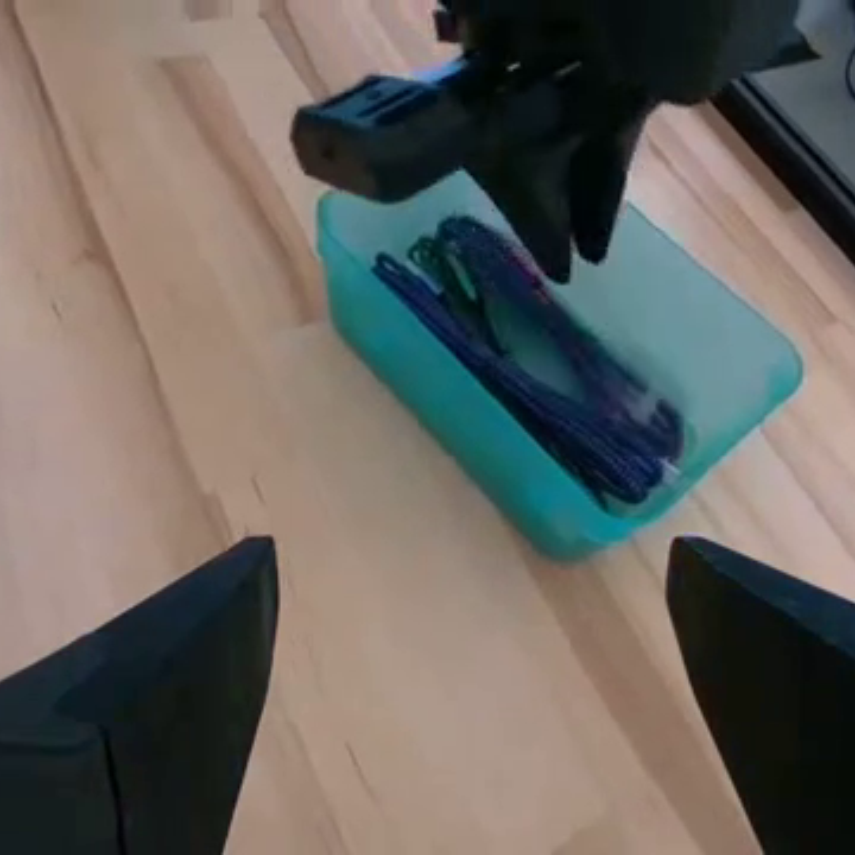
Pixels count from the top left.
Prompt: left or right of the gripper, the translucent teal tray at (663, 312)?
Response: right

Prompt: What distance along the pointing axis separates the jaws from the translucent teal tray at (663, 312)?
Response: 10.4in

